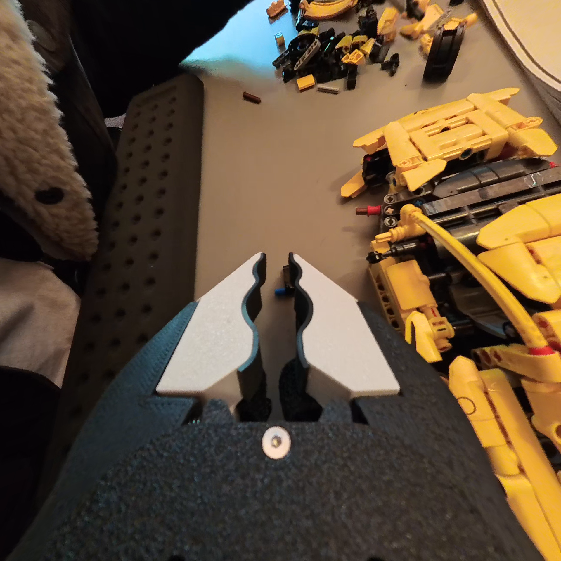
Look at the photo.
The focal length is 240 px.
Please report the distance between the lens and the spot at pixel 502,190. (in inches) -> 4.5 inches
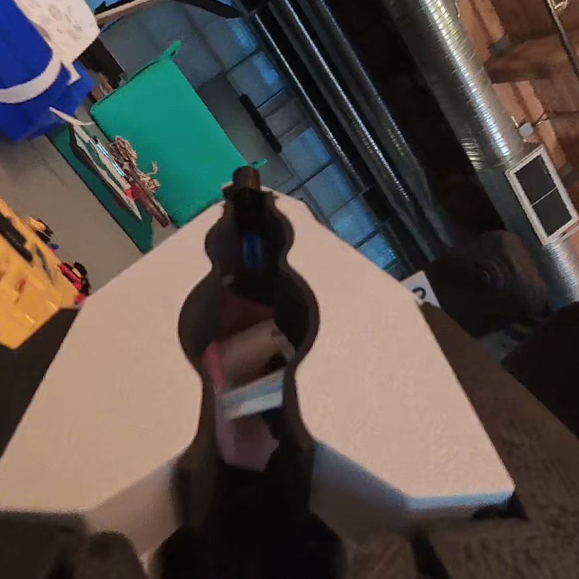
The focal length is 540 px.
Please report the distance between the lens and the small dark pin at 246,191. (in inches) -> 5.4 inches
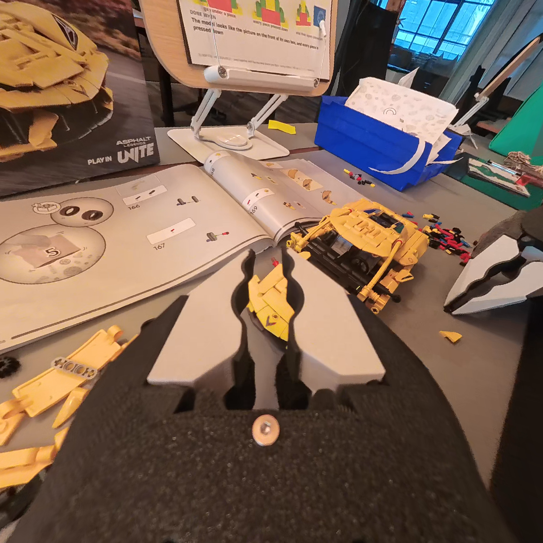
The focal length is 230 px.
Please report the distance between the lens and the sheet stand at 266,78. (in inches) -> 13.5 inches
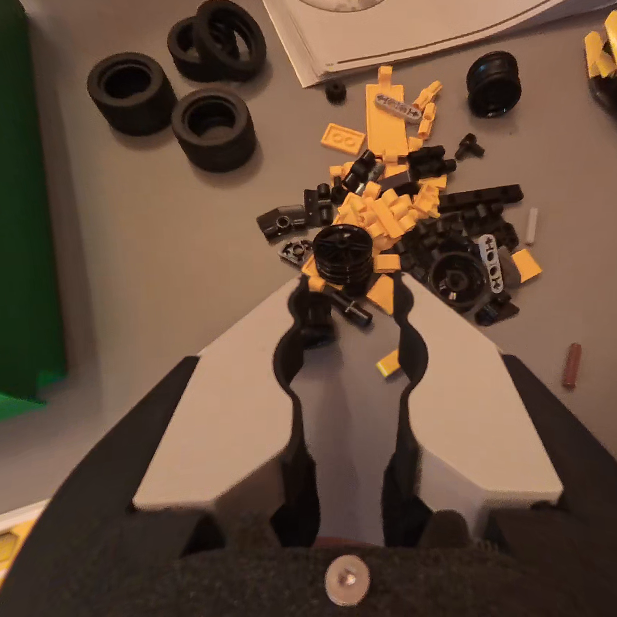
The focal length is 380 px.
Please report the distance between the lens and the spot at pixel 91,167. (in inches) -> 9.6 inches
